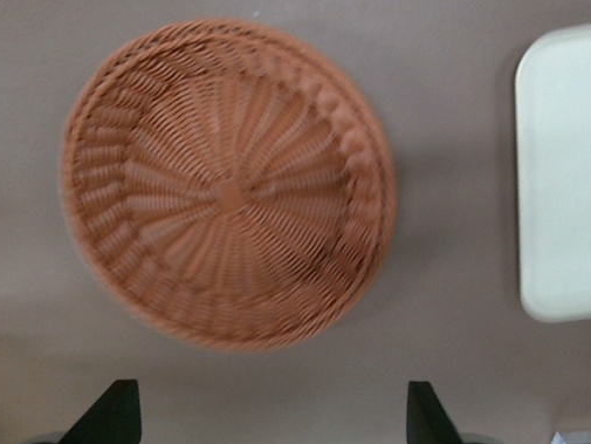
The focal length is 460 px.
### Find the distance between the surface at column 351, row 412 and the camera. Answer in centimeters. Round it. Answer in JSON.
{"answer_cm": 51}

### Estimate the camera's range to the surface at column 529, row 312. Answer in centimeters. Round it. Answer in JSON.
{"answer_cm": 44}

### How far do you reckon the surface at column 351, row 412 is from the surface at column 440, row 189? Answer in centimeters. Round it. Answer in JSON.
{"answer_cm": 27}

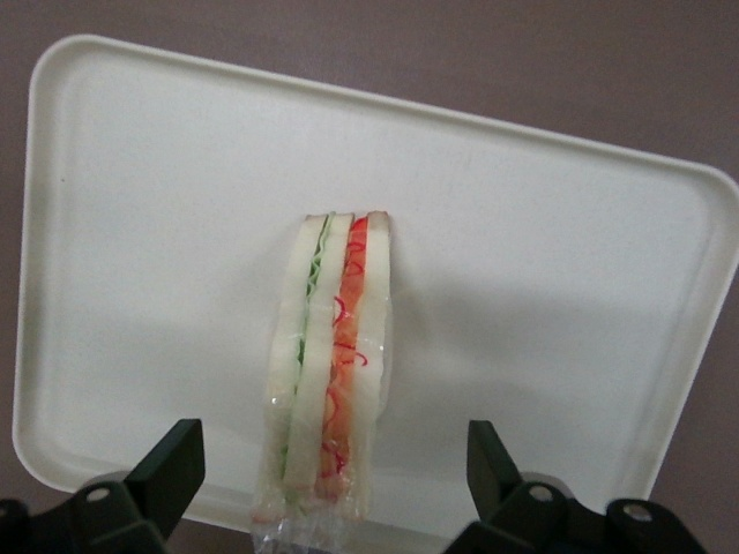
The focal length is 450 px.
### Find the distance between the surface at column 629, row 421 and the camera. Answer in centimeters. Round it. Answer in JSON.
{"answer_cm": 26}

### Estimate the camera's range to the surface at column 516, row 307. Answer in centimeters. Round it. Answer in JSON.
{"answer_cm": 25}

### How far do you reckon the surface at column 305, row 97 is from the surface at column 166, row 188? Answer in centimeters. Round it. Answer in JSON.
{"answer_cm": 9}

